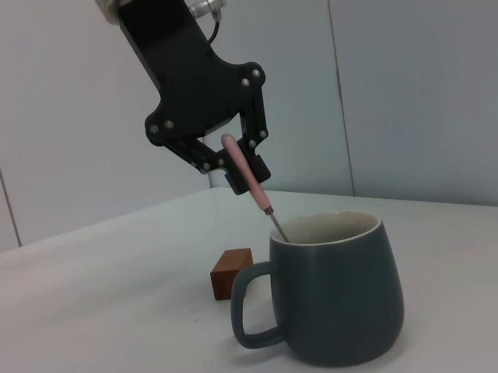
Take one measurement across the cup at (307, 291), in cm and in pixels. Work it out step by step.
Real size ≈ 12.2 cm
Opposite edges: (231, 300), (400, 282)
Size in pixels = √((400 - 231)² + (300 - 282)²) = 170 px
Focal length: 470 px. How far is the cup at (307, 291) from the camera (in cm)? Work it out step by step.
Depth = focal length × real size / size in pixels = 470 × 12.2 / 170 = 33.7 cm
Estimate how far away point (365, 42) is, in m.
0.70
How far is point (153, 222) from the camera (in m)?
0.86
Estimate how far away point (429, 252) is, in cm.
50.6
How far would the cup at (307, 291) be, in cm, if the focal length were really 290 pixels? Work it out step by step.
Depth = focal length × real size / size in pixels = 290 × 12.2 / 170 = 20.8 cm
